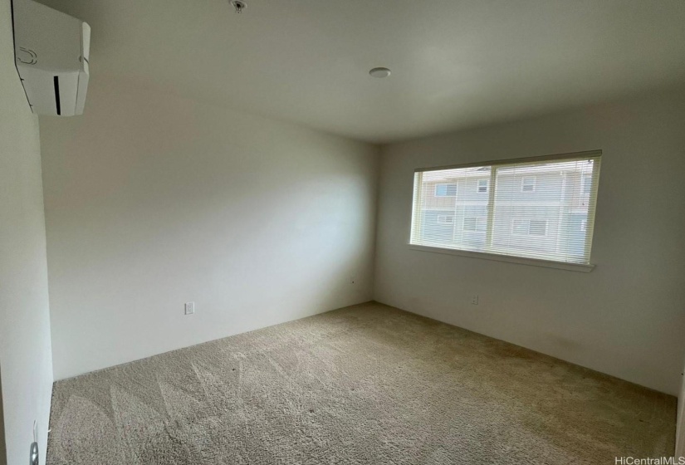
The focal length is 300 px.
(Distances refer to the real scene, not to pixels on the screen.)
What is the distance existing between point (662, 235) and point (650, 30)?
1.69m

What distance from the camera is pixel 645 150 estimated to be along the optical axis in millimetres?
2490

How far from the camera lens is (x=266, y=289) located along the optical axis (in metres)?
3.55

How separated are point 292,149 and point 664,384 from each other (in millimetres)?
4141

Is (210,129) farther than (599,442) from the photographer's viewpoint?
Yes

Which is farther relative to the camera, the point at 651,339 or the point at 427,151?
the point at 427,151

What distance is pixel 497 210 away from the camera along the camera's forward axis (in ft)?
11.2

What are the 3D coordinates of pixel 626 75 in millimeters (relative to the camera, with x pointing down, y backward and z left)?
(-1124, -2119, -2028)

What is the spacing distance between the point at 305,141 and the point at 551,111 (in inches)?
104

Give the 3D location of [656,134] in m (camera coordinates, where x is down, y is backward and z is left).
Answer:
(-0.81, -2.44, -2.58)

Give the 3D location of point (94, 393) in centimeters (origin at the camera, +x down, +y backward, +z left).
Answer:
(118, -218, 182)

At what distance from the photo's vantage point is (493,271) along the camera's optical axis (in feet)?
11.2

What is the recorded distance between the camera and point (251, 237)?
3.37 metres

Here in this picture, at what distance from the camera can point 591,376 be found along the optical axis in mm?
2668

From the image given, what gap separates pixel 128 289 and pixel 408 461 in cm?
257

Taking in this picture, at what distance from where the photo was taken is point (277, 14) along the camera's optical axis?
1.58 metres

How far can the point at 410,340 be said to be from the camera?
10.9 feet

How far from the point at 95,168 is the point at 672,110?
15.2 feet

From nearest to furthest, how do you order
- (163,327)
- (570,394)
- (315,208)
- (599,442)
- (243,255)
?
1. (599,442)
2. (570,394)
3. (163,327)
4. (243,255)
5. (315,208)

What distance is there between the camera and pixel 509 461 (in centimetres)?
170

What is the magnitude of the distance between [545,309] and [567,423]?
128 cm

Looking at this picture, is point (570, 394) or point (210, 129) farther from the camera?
point (210, 129)

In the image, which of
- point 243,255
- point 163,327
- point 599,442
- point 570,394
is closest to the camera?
point 599,442
